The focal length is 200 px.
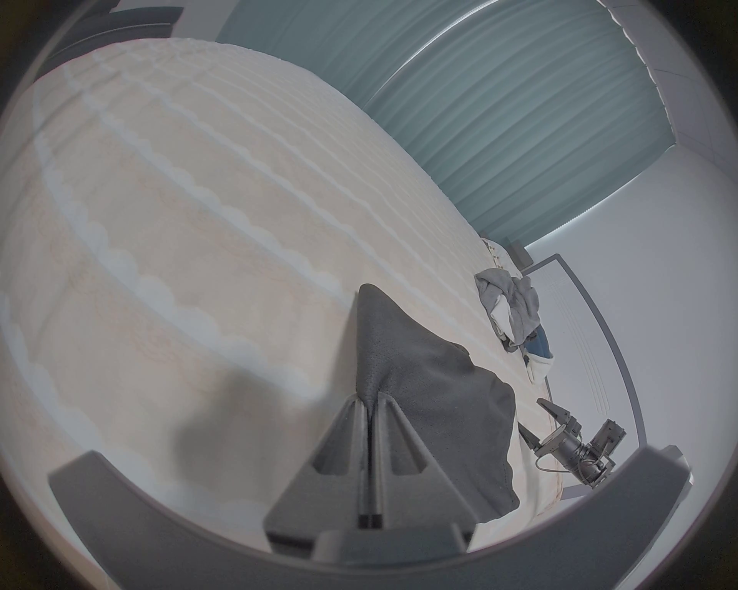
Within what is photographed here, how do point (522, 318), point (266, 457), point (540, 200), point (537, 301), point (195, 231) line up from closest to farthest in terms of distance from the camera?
point (266, 457) → point (195, 231) → point (522, 318) → point (537, 301) → point (540, 200)

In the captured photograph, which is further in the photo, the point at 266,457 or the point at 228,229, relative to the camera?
the point at 228,229

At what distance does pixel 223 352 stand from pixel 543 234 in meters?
2.162

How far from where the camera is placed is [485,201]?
4.448ft

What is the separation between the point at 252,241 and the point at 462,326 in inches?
12.15

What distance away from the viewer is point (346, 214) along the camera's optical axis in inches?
8.65

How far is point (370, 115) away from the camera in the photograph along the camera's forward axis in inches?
43.32

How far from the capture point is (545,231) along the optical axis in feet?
4.449

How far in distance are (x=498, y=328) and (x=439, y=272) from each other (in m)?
0.256

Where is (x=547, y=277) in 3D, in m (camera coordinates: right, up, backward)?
(1.280, 0.124, -1.125)

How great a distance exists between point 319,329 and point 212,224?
103 millimetres

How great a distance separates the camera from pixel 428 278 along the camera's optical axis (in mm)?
290

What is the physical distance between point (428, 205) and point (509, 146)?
122.5 cm

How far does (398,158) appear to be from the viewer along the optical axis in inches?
25.37

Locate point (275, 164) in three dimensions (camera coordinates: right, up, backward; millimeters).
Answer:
(-98, 137, -175)

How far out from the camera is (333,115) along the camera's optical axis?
42.0 cm

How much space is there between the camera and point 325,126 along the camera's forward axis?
1.067 ft

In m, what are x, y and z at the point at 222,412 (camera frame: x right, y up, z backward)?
(-0.069, -0.056, -0.073)

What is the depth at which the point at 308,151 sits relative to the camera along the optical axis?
0.758ft

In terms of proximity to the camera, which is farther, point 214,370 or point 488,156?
point 488,156

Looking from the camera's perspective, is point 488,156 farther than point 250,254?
Yes

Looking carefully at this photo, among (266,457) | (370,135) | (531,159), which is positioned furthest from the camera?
(531,159)

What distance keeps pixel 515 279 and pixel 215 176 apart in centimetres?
68.4
